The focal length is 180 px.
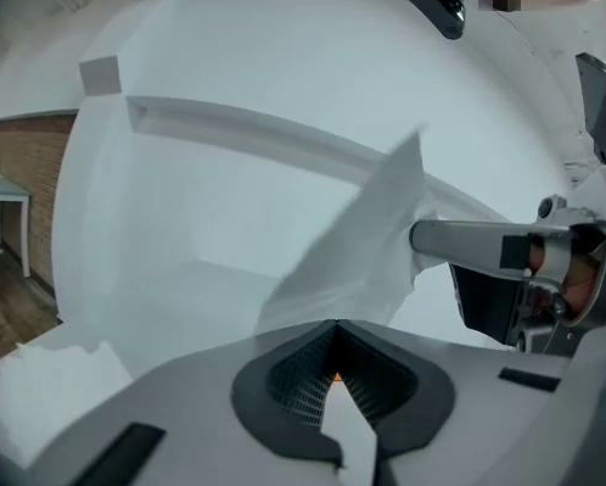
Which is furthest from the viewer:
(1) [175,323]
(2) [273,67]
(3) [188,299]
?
(2) [273,67]

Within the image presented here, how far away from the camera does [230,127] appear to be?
2.738 ft

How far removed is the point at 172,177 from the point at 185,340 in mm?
826

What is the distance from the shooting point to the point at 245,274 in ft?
2.94

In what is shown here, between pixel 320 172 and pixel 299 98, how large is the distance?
0.37 meters

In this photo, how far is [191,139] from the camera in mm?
829

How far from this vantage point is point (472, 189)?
802 millimetres

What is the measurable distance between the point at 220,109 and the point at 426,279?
146.1 cm

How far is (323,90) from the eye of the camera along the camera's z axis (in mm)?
698

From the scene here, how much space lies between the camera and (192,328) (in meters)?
0.44

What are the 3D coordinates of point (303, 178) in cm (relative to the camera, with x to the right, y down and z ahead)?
(-0.2, -32.7, 90.1)

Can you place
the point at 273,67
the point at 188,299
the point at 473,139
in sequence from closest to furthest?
the point at 188,299, the point at 273,67, the point at 473,139

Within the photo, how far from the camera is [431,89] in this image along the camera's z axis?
0.72 meters

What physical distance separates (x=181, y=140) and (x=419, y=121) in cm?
127.6

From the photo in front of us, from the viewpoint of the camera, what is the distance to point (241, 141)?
2.799ft

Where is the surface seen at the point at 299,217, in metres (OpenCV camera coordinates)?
(-0.017, -0.129, 0.921)

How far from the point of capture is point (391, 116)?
73.2cm

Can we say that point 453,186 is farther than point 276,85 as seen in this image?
Yes

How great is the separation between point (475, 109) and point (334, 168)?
3.840ft

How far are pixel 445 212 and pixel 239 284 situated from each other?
128.5 centimetres

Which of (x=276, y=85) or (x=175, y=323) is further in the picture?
(x=276, y=85)

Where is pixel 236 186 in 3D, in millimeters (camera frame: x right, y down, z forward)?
(-334, -273, 881)

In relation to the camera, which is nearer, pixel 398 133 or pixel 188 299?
pixel 188 299
